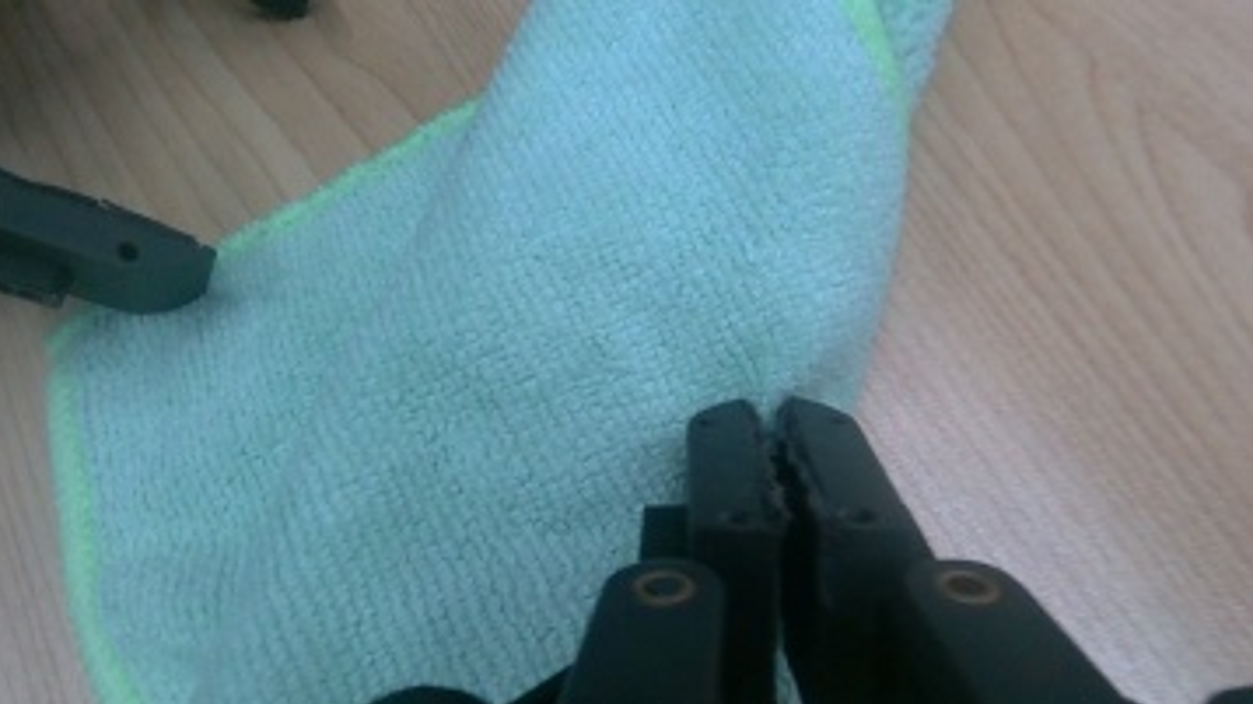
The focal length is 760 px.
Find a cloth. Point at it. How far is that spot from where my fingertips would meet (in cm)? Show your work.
Where the fingertips would meet: pixel (759, 464), depth ≈ 11.2 cm
Cloth: pixel (495, 309), depth ≈ 10.3 cm
Ahead = object depth − fingertip depth = 10.3 − 11.2 = -0.9 cm
Right of the fingertips ≈ -3.6 cm
Down from the fingertips ≈ -2.1 cm
Distance = √(ahead² + right² + down²) = √((-0.9)² + (-3.6)² + (-2.1)²) = 4.3 cm
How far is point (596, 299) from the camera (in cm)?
10.1
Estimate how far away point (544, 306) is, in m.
0.101
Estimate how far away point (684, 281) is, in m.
0.103
